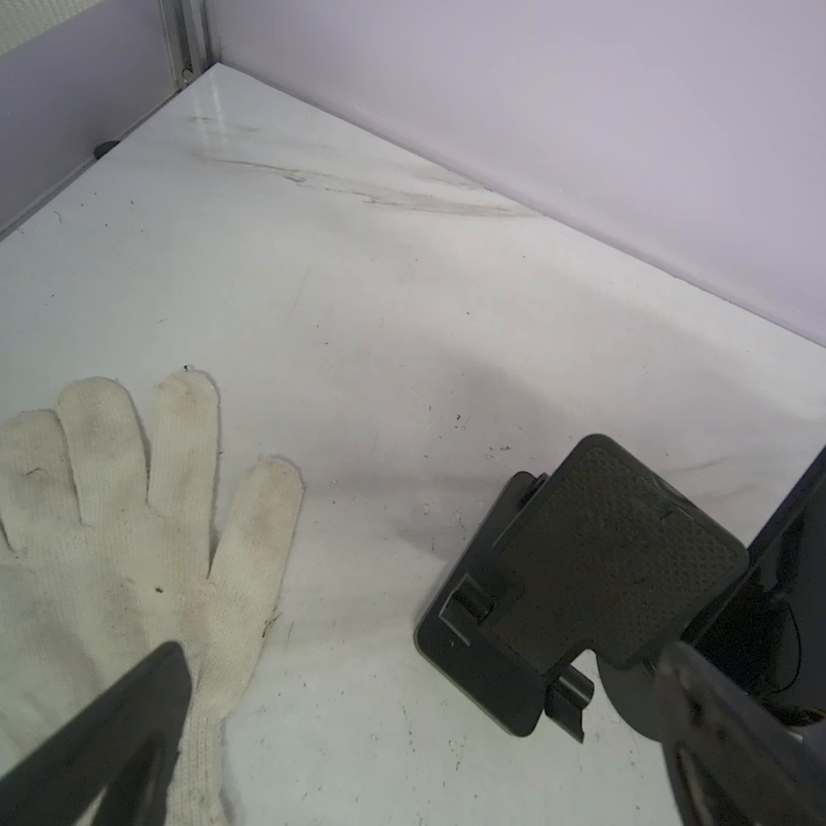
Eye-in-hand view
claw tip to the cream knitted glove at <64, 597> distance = 195 mm
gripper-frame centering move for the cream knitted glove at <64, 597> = left 160 mm; down 73 mm
